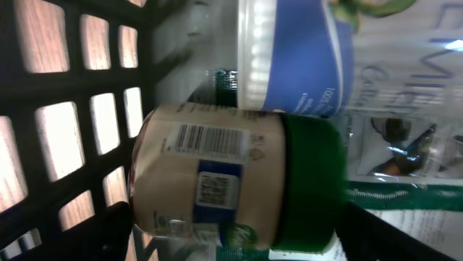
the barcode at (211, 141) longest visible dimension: 2.9 centimeters.
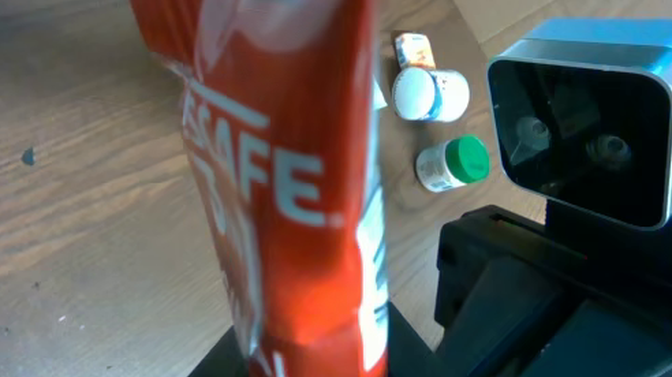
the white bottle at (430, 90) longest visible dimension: 11.1 centimeters.
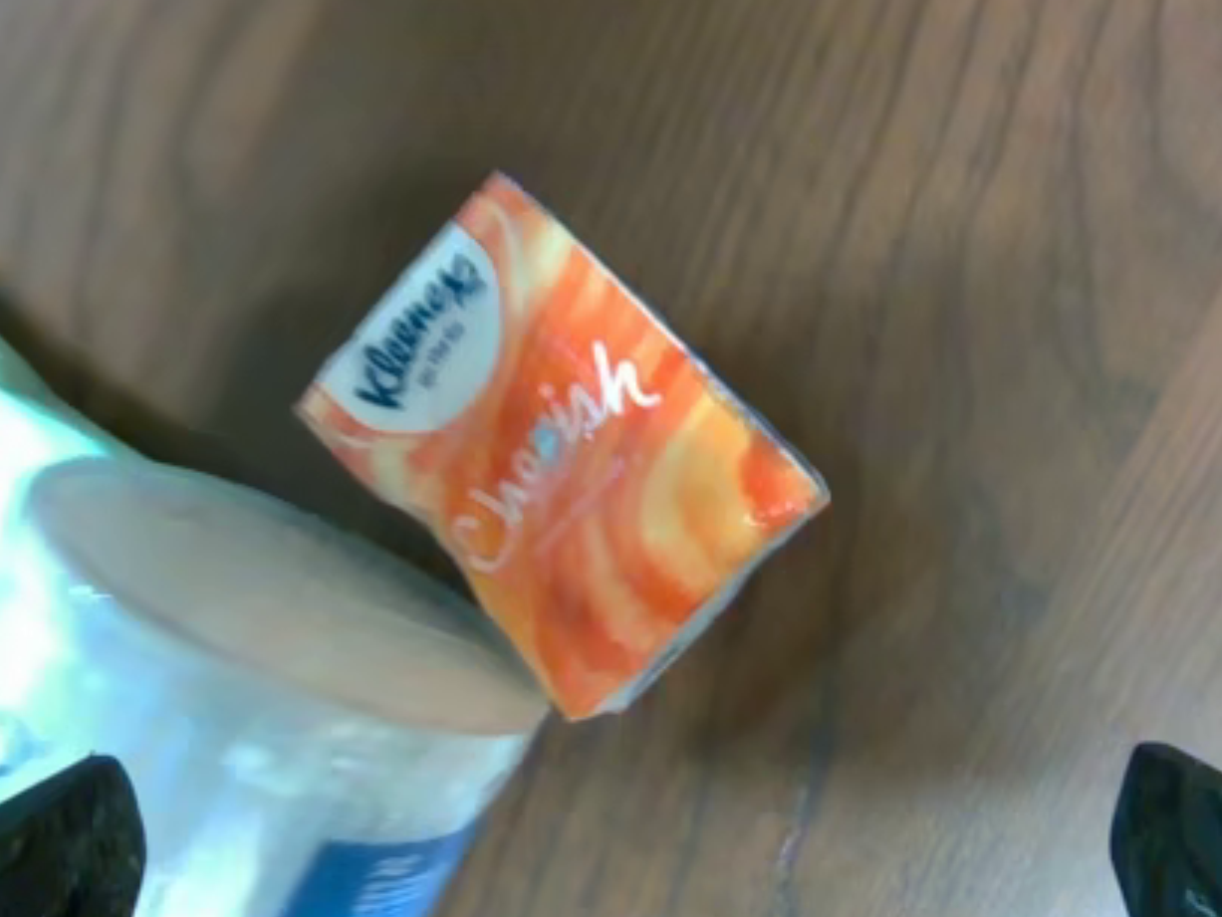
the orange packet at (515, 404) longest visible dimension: 7.3 centimeters.
